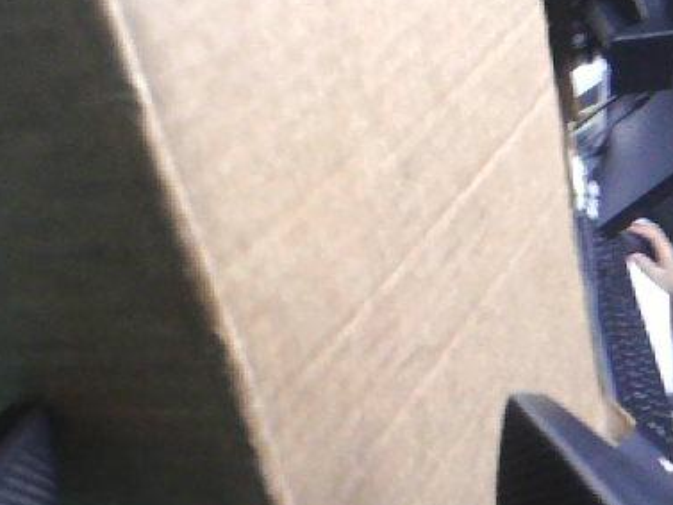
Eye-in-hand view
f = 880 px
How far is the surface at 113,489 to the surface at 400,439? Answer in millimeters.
approx. 50 millimeters

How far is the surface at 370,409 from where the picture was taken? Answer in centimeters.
approx. 13.9 centimeters

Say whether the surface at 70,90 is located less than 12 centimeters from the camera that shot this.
yes

